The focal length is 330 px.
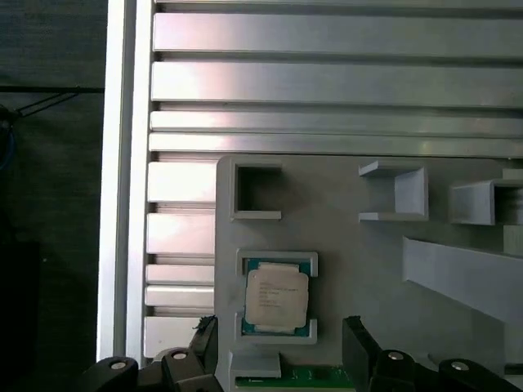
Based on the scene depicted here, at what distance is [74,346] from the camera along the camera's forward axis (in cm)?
105.9

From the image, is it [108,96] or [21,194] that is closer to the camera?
[108,96]

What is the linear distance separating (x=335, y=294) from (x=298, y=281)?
3.5 cm

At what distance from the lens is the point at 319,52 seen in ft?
0.834

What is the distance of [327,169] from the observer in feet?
0.805

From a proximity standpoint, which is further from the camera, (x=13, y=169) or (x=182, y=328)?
(x=13, y=169)

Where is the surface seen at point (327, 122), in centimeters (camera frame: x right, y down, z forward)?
(5.3, -6.0, 25.3)

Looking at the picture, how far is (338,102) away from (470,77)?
106 mm

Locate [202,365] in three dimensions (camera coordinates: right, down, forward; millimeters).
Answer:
(-18, 54, 105)

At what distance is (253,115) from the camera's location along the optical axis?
0.254 m

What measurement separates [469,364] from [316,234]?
14.4 cm

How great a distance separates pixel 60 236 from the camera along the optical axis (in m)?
1.077

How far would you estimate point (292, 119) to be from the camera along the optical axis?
9.98 inches

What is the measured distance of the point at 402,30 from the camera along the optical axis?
25.4cm

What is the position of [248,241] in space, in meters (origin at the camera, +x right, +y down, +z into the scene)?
(-0.009, 0.031, 0.243)

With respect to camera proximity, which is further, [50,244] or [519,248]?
[50,244]

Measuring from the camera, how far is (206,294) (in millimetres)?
248

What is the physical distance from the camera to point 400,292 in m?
0.241

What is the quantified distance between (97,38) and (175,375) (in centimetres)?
130.9

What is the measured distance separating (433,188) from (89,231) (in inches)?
43.10

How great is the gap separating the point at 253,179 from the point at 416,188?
4.48 inches

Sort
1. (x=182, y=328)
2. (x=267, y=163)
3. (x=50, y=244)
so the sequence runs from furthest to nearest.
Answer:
(x=50, y=244), (x=182, y=328), (x=267, y=163)

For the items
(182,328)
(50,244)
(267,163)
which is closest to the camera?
(267,163)
